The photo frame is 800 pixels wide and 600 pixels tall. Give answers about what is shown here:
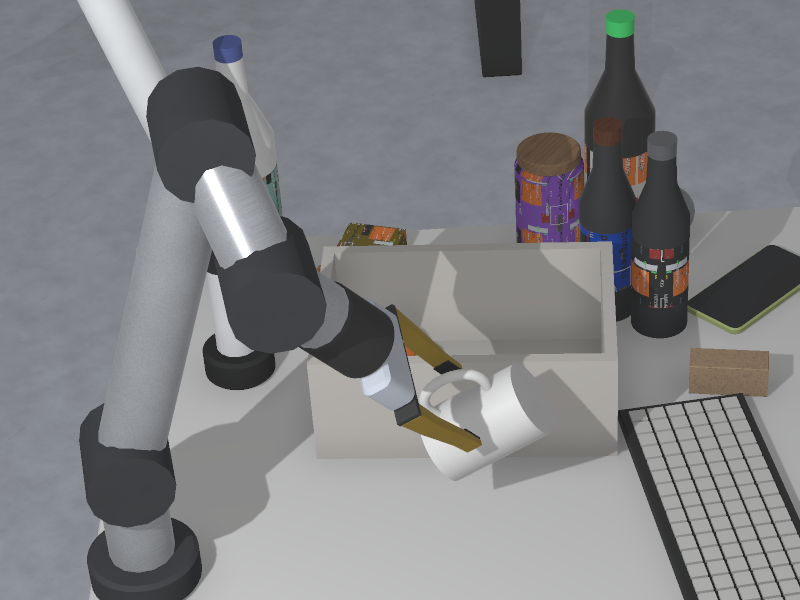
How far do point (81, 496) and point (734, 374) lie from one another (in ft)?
5.432

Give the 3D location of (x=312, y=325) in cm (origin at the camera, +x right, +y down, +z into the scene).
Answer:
(-7.1, 2.1, 171.1)

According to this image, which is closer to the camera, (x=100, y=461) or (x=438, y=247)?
(x=100, y=461)

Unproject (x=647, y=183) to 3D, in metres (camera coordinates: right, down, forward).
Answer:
(0.253, -0.119, 2.161)

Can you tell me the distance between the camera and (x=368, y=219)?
414.8cm

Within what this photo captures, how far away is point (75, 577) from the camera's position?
3374 millimetres

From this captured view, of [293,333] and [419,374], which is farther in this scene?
[419,374]

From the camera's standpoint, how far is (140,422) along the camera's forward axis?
1851mm

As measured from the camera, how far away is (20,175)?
4352 millimetres

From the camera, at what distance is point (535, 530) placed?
201.8cm

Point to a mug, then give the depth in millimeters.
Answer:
[489,415], 1945 millimeters

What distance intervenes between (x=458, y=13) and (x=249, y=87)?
54.0cm

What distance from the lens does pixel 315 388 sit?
206.7 cm

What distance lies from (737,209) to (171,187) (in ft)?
8.336

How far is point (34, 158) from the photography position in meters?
4.402

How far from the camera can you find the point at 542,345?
2244 millimetres

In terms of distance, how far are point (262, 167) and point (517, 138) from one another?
2138 millimetres

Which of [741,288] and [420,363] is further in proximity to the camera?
[741,288]

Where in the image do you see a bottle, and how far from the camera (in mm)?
[610, 207], 2191 mm
